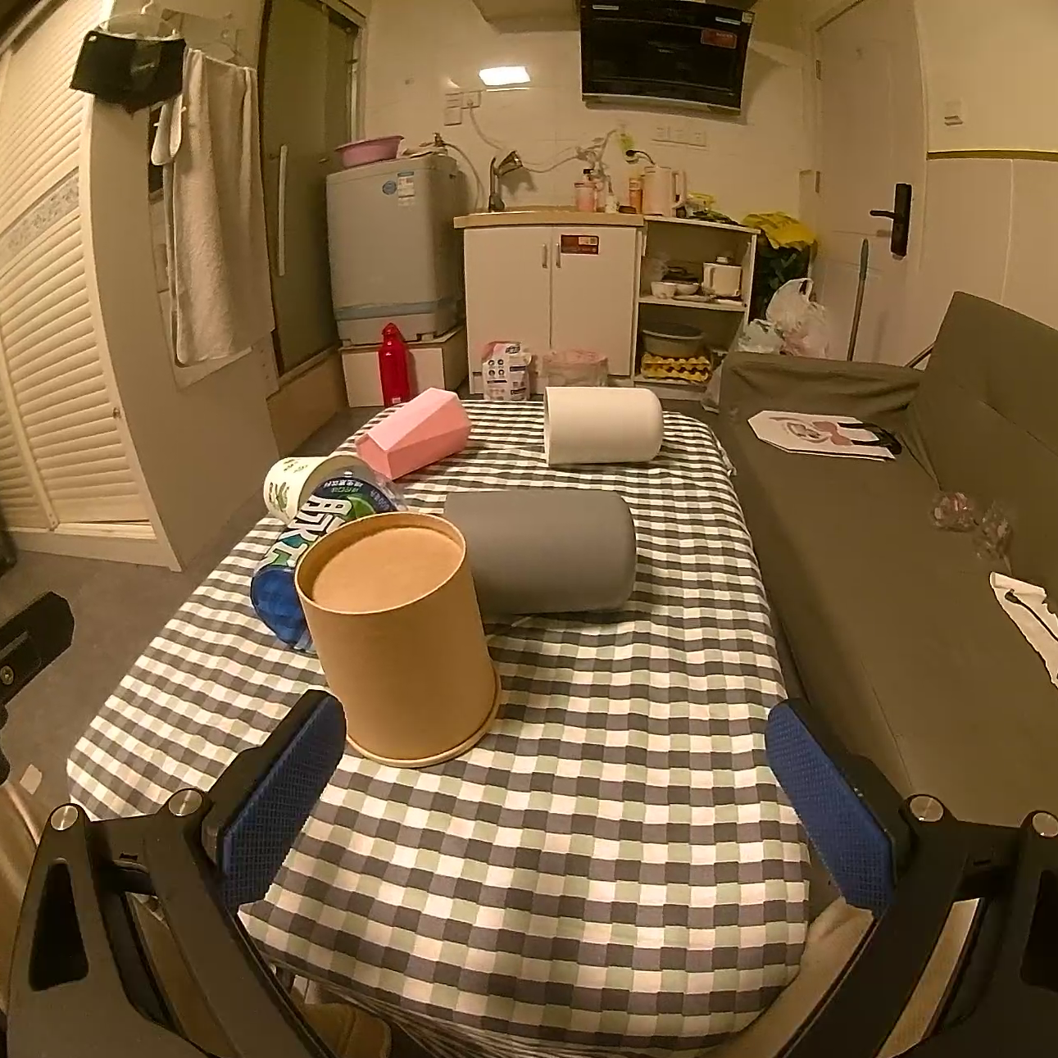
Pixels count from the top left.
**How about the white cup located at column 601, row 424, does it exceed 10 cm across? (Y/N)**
N.

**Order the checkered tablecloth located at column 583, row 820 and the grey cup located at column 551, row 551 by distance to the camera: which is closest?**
The checkered tablecloth.

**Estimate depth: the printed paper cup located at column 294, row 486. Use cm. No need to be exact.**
31 cm.

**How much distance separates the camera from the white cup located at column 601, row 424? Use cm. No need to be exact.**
42 cm.

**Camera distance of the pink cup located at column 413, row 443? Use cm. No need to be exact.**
41 cm.

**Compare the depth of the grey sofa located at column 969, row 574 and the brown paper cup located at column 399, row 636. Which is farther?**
The grey sofa.

